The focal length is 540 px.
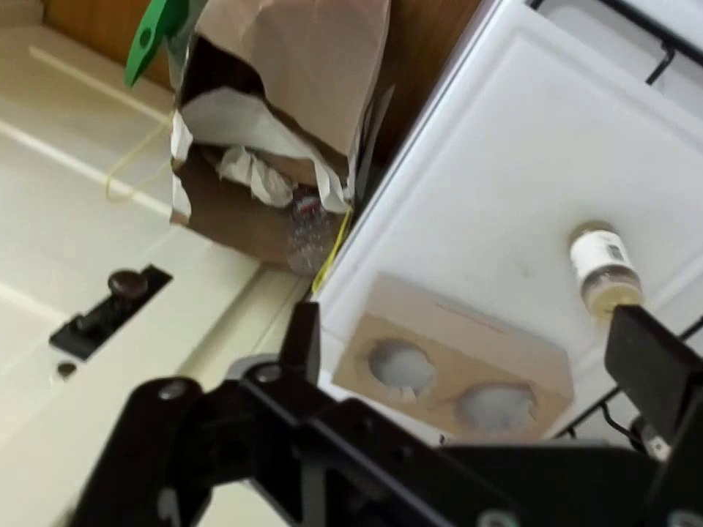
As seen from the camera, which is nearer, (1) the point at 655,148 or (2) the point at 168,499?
(2) the point at 168,499

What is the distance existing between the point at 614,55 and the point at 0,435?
739 millimetres

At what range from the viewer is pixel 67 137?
1.158 metres

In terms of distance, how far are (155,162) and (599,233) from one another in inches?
40.74

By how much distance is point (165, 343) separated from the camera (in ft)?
2.243

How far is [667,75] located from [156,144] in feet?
3.712

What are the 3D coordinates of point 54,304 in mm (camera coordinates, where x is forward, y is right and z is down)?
(795, -434, 61)

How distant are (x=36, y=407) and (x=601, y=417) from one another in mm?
691

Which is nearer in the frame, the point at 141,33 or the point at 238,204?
the point at 238,204

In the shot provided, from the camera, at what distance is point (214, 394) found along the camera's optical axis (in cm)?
11.5

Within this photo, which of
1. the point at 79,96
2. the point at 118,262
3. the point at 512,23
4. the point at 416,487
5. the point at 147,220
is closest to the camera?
the point at 416,487

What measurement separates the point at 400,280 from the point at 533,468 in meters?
0.474

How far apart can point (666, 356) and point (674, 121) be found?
15.36 inches

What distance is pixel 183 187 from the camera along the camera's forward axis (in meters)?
0.700

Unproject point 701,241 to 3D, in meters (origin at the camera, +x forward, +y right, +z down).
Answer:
(0.474, 0.313, -0.020)

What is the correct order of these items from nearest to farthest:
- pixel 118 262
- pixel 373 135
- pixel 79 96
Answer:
pixel 373 135, pixel 118 262, pixel 79 96

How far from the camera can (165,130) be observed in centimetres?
136.5

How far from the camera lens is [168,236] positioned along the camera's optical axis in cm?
103.1

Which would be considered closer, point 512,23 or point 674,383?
point 674,383

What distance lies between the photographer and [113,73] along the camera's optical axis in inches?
58.31

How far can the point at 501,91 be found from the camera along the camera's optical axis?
0.450 m

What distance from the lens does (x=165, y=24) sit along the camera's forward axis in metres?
1.087

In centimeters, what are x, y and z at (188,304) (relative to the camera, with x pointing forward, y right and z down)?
(75.1, -22.6, 5.7)
